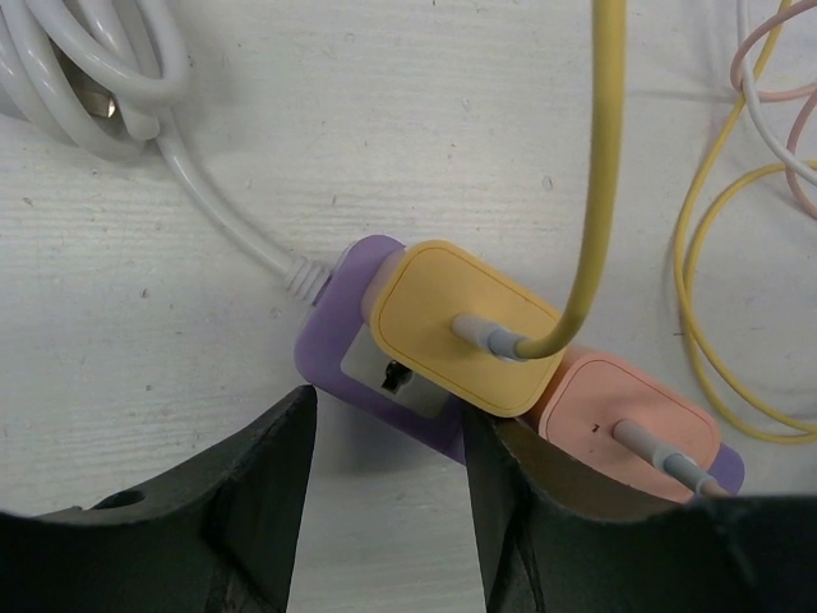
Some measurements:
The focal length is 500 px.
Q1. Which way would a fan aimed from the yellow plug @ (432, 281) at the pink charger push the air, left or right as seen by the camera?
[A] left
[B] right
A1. [B] right

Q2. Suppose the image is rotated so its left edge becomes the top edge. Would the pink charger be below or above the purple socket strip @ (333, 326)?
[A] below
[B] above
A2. [A] below

